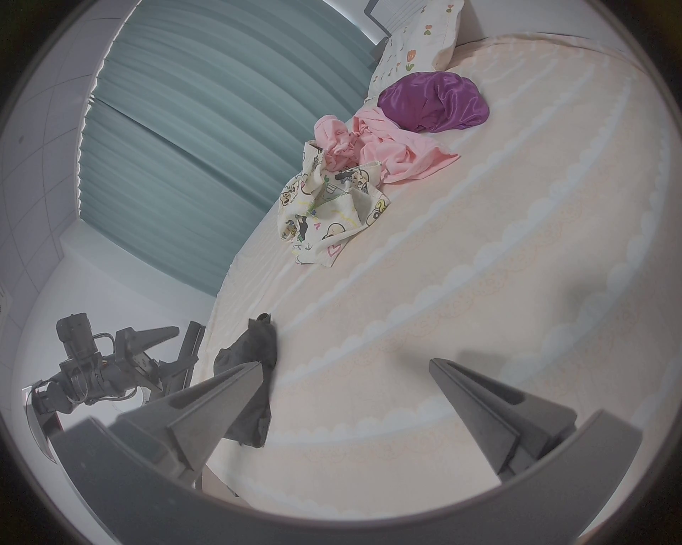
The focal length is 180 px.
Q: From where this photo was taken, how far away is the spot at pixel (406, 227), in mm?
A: 191 millimeters
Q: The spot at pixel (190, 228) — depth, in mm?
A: 1638 millimeters
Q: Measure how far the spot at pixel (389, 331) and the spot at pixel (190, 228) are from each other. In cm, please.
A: 230.3 centimeters
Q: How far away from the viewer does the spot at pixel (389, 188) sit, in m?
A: 0.248 meters
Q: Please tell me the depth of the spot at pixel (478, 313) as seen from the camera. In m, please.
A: 0.105 meters
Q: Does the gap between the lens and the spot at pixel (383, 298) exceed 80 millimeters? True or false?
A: true
